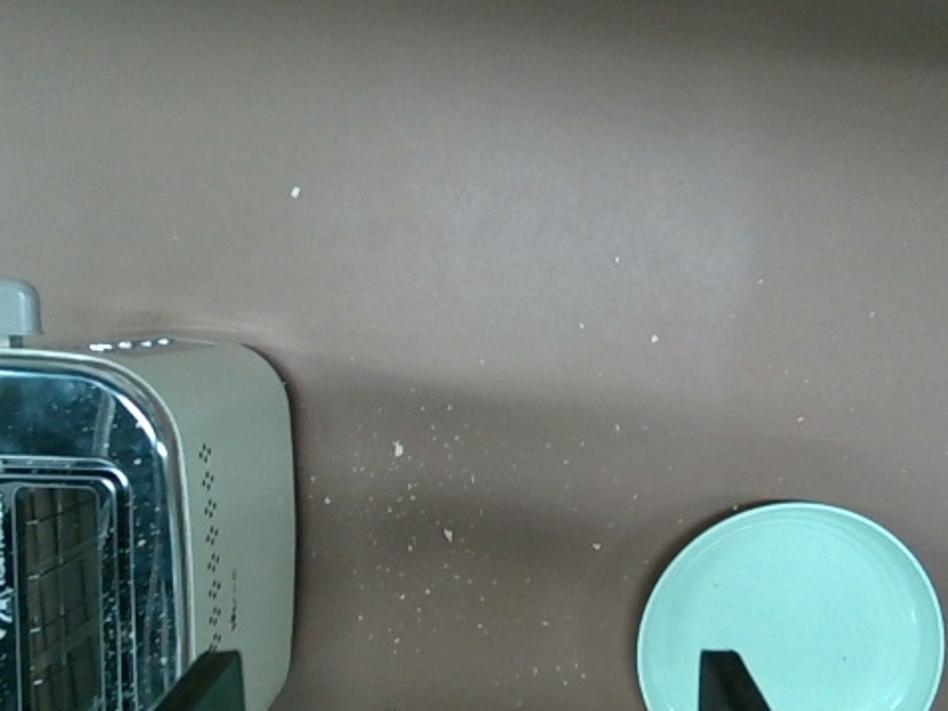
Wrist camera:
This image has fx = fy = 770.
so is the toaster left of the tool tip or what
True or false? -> True
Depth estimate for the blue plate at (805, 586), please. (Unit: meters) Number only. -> 0.509
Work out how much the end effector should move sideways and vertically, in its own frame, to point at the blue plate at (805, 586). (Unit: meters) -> 0.197 to the right, 0.108 down
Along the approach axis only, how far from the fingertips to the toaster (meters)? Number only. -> 0.195
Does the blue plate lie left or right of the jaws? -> right
